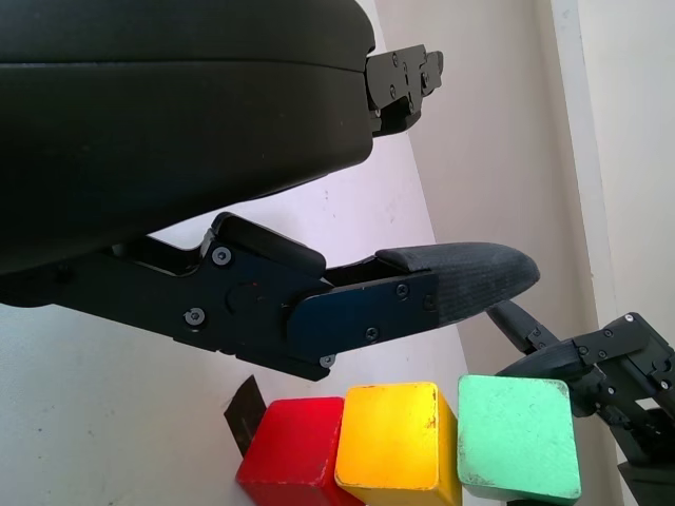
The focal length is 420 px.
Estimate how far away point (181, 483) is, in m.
0.161
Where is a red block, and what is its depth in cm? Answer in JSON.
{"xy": [287, 469], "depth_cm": 17.8}
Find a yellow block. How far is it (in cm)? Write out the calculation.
Pixel: (397, 450)
Opposite edges: (340, 444), (456, 444)
Size in pixels = 456 − 340 = 116 px
Actual size ≈ 5.1 cm
Depth = focal length × actual size ÷ size in pixels = 420 × 5.1 ÷ 116 = 18.5 cm
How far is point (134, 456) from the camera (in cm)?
14.8
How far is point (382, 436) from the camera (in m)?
0.176
